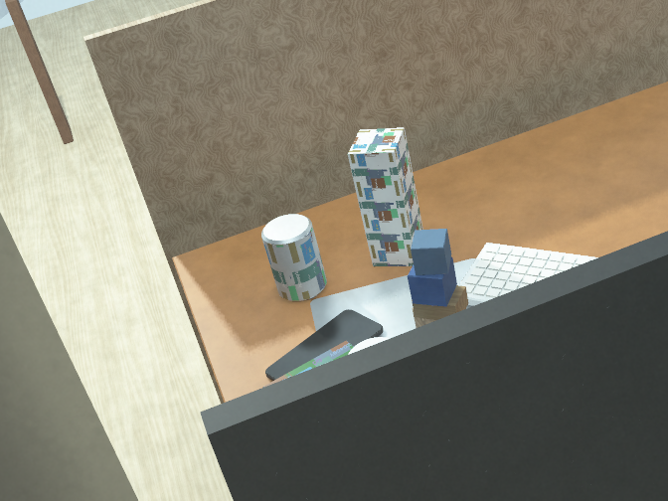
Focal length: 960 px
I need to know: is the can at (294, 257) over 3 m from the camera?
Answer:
No.
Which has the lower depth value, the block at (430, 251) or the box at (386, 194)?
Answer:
block
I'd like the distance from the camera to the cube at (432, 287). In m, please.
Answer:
1.13
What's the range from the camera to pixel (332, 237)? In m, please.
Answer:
1.52
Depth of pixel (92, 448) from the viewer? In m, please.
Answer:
1.51
